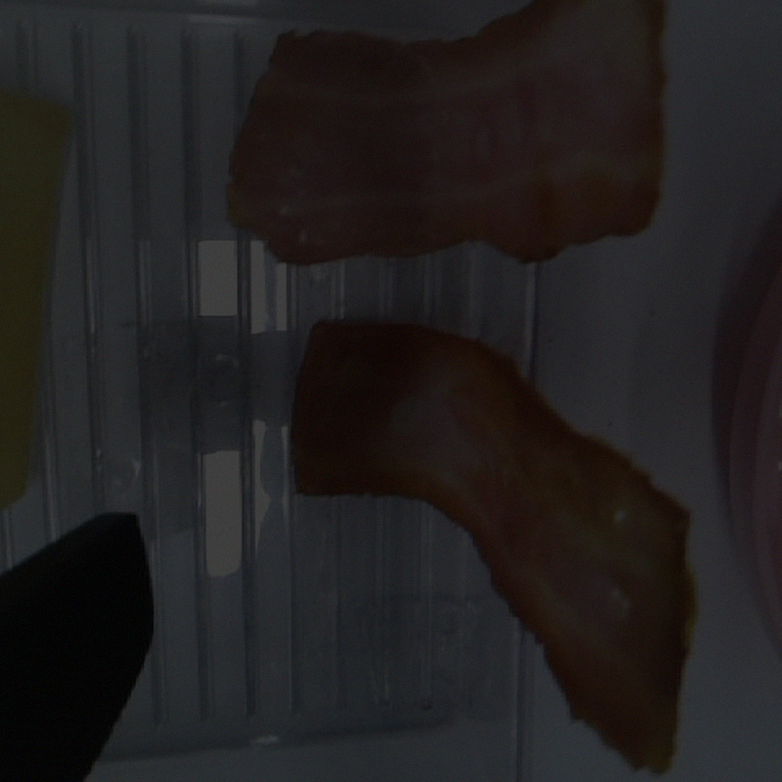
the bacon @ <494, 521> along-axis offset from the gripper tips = 0.04 m
